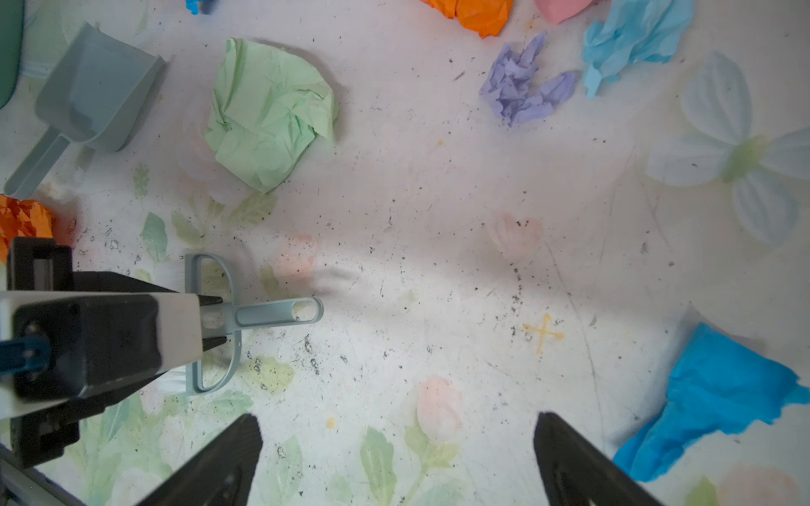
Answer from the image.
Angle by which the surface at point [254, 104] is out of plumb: 85°
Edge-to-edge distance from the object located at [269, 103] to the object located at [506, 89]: 108 mm
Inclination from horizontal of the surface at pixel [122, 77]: 0°
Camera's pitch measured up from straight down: 14°
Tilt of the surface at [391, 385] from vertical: 90°
